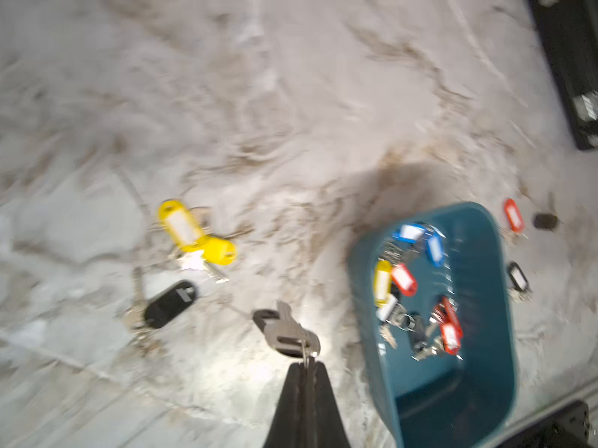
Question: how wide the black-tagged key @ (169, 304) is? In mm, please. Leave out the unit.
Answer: 24

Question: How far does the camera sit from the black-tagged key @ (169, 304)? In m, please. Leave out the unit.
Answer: 0.224

